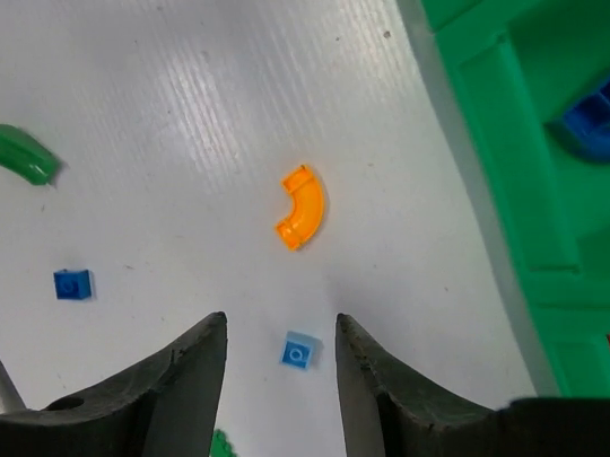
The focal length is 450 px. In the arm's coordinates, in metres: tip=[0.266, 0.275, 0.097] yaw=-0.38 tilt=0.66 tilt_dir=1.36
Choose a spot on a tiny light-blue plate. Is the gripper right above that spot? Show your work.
Tiny light-blue plate: at (299, 351)
Spot straight below the gripper: (308, 266)
Offset right in the picture: about -0.003 m
Offset up in the picture: about -0.044 m
Picture right, in the arm's axes = (cos(yaw), sin(yaw)) = (cos(-0.38), sin(-0.38)) = (0.929, -0.371)
Picture up, in the arm's axes = (-sin(yaw), cos(yaw)) = (0.371, 0.929)
Move = offset right * picture right + offset up * picture up = -0.003 * (0.929, -0.371) + (-0.044) * (0.371, 0.929) = (-0.019, -0.040) m
Target = tip + move = (0.266, 0.275) + (-0.019, -0.040) = (0.247, 0.235) m
Distance to move = sqrt((-0.019)^2 + (-0.040)^2) = 0.044 m
Lined up (within 0.02 m)? 0.044 >= 0.02, so no
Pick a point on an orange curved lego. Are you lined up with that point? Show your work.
Orange curved lego: at (303, 208)
Spot straight below the gripper: (308, 266)
Offset right in the picture: about -0.002 m
Offset up in the picture: about 0.032 m
Picture right, in the arm's axes = (cos(yaw), sin(yaw)) = (cos(-0.38), sin(-0.38)) = (0.929, -0.371)
Picture up, in the arm's axes = (-sin(yaw), cos(yaw)) = (0.371, 0.929)
Move = offset right * picture right + offset up * picture up = -0.002 * (0.929, -0.371) + 0.032 * (0.371, 0.929) = (0.010, 0.030) m
Target = tip + move = (0.266, 0.275) + (0.010, 0.030) = (0.276, 0.305) m
Distance to move = sqrt(0.010^2 + 0.030^2) = 0.032 m
Lined up (within 0.02 m)? 0.032 >= 0.02, so no
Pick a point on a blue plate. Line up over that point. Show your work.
Blue plate: at (72, 283)
Spot straight below the gripper: (308, 266)
Offset right in the picture: about -0.132 m
Offset up in the picture: about -0.012 m
Picture right, in the arm's axes = (cos(yaw), sin(yaw)) = (cos(-0.38), sin(-0.38)) = (0.929, -0.371)
Picture up, in the arm's axes = (-sin(yaw), cos(yaw)) = (0.371, 0.929)
Move = offset right * picture right + offset up * picture up = -0.132 * (0.929, -0.371) + (-0.012) * (0.371, 0.929) = (-0.127, 0.038) m
Target = tip + move = (0.266, 0.275) + (-0.127, 0.038) = (0.139, 0.313) m
Distance to move = sqrt((-0.127)^2 + 0.038^2) = 0.133 m
Lined up before the move (within 0.02 m)? 0.133 >= 0.02, so no
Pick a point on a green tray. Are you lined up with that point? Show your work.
Green tray: at (489, 148)
Spot straight below the gripper: (308, 266)
Offset right in the picture: about 0.078 m
Offset up in the picture: about 0.058 m
Picture right, in the arm's axes = (cos(yaw), sin(yaw)) = (cos(-0.38), sin(-0.38)) = (0.929, -0.371)
Picture up, in the arm's axes = (-sin(yaw), cos(yaw)) = (0.371, 0.929)
Move = offset right * picture right + offset up * picture up = 0.078 * (0.929, -0.371) + 0.058 * (0.371, 0.929) = (0.094, 0.025) m
Target = tip + move = (0.266, 0.275) + (0.094, 0.025) = (0.360, 0.300) m
Distance to move = sqrt(0.094^2 + 0.025^2) = 0.097 m
Lined up (within 0.02 m)? 0.097 >= 0.02, so no
